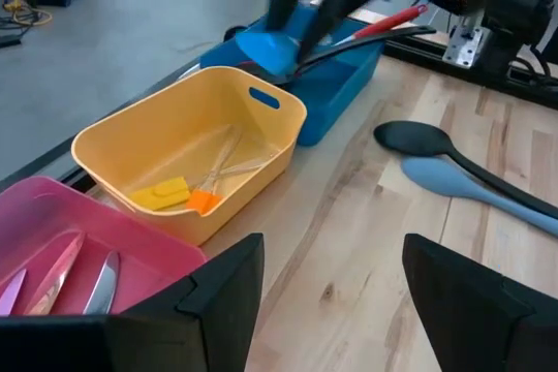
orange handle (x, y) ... x=202, y=200
